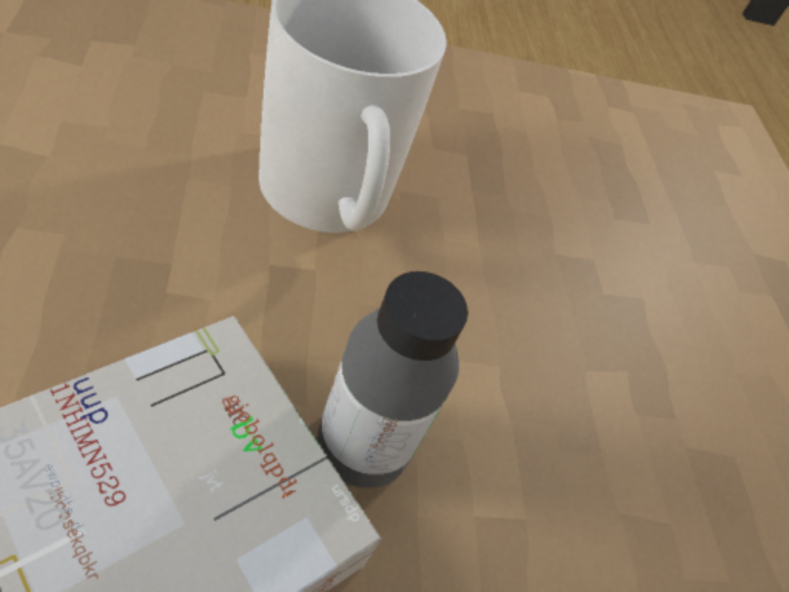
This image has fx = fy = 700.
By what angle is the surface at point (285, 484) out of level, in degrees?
0
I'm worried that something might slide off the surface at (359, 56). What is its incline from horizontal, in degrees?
88
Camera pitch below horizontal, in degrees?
49
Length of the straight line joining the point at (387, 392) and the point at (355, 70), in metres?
0.151
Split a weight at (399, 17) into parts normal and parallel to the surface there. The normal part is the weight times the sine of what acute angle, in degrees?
1
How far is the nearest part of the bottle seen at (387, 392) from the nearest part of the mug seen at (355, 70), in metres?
0.076
